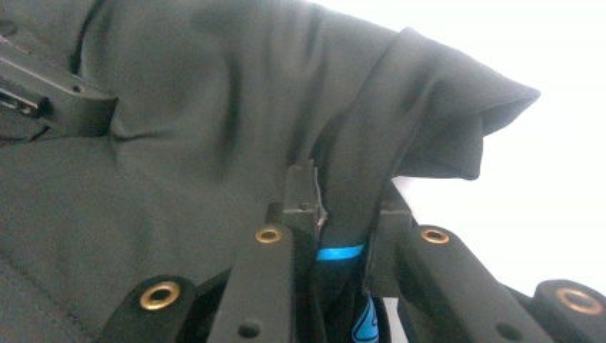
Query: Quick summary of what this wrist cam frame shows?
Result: A black gripper's jaws are around a fold of dark grey fabric, with a bright white background on the right.
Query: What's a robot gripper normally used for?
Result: It's used to grasp, hold and move objects.
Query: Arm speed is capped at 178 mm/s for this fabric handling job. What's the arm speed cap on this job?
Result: 178 mm/s
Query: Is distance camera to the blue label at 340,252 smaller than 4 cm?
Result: no
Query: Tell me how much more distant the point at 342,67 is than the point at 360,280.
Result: 4.2 cm behind.
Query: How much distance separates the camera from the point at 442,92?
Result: Approximately 9.4 cm.
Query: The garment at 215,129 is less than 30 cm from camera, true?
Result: yes
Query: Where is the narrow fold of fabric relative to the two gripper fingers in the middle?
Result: between them
